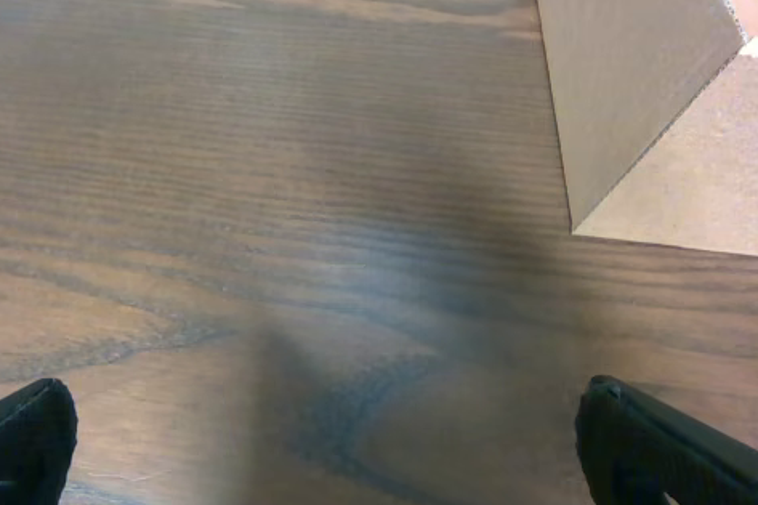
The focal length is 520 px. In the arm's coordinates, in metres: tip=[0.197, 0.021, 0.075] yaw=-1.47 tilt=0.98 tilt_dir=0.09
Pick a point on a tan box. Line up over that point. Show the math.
Tan box: at (694, 48)
Going straight down, the gripper lands at: (315, 476)
Gap right in the picture ~ 0.107 m
Gap up in the picture ~ 0.104 m
Picture right, in the arm's axes = (cos(yaw), sin(yaw)) = (cos(-1.47), sin(-1.47)) = (0.101, -0.995)
Picture up, in the arm's axes = (-sin(yaw), cos(yaw)) = (0.995, 0.101)
Move = gap right * picture right + gap up * picture up = 0.107 * (0.101, -0.995) + 0.104 * (0.995, 0.101) = (0.114, -0.096) m
Goal = tip + move = (0.197, 0.021) + (0.114, -0.096) = (0.311, -0.075) m
Length of the move = sqrt(0.114**2 + (-0.096)**2) = 0.149 m
Lined up before moving (within 0.02 m)? 0.149 >= 0.02, so no
